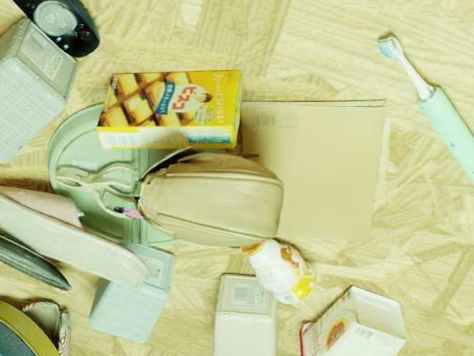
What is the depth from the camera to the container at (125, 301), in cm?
104.6
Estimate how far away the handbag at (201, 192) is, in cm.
79.0
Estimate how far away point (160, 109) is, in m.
0.768
